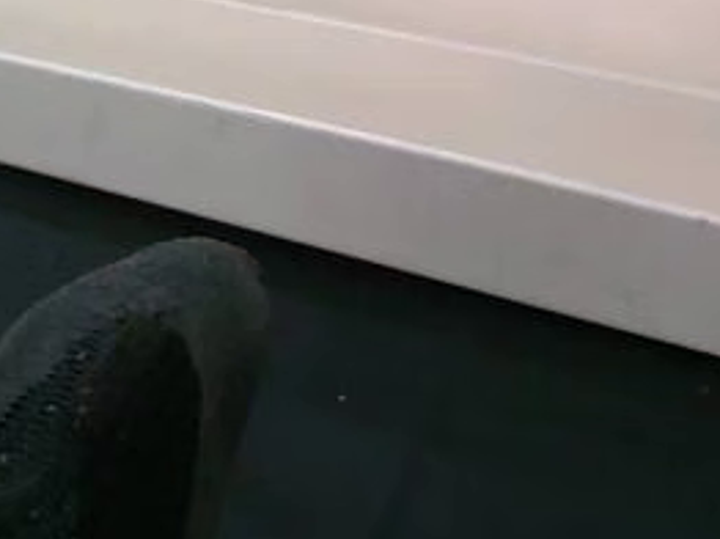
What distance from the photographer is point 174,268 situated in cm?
9.2

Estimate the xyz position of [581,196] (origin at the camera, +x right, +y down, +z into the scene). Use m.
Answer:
(0.042, -0.014, 0.209)

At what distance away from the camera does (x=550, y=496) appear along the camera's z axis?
0.679ft

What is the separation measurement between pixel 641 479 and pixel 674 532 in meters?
0.013

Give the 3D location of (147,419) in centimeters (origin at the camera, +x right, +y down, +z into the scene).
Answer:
(-1.4, 1.0, 7.9)

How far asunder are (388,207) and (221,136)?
0.041 metres

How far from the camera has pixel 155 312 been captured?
0.084m

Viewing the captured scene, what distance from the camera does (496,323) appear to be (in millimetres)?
243

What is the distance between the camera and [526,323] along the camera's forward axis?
242 millimetres

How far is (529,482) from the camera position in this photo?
0.690 feet

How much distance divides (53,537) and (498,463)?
0.500ft

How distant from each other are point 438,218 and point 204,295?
145 millimetres

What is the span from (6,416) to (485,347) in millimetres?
173

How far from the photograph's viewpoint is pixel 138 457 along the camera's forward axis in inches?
3.07

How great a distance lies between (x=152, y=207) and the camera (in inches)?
11.29

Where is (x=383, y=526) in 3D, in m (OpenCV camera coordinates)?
(0.005, 0.045, 0.205)

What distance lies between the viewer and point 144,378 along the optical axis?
7.9cm
